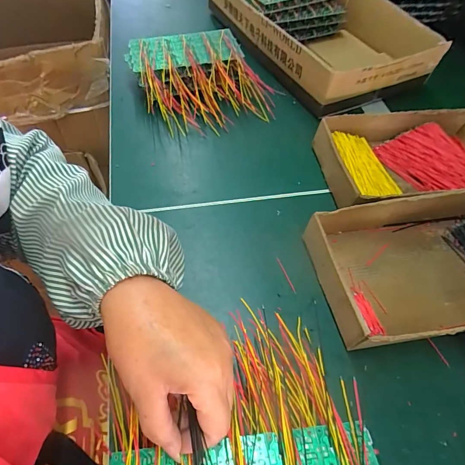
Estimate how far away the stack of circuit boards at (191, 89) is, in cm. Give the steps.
Edge pixels: (139, 85), (268, 85)
Real size ≈ 20.7 cm
Size in the image = 268 − 139 = 129 px
Focal length ≈ 340 px
Depth = focal length × real size ÷ size in the image = 340 × 20.7 ÷ 129 = 54.6 cm
